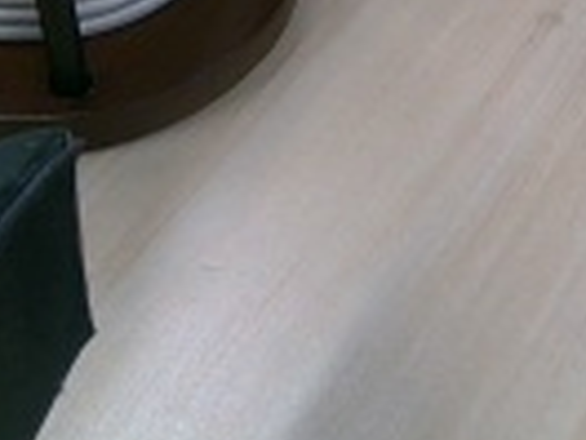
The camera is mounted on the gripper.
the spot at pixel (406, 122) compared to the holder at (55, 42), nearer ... holder at (55, 42)
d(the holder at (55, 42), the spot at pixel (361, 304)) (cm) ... 7.2
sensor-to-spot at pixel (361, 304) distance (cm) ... 17.6
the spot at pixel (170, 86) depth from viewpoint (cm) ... 18.8
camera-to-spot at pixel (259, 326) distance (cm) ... 17.3
